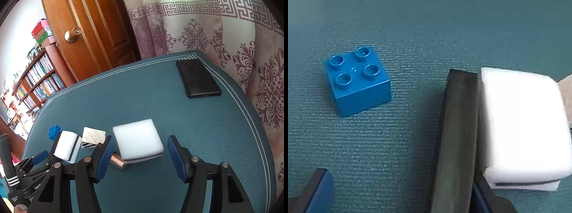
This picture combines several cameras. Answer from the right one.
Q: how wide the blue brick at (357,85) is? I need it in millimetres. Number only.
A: 32
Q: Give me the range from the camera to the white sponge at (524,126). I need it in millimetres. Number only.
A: 112
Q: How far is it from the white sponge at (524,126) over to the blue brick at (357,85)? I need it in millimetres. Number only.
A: 87
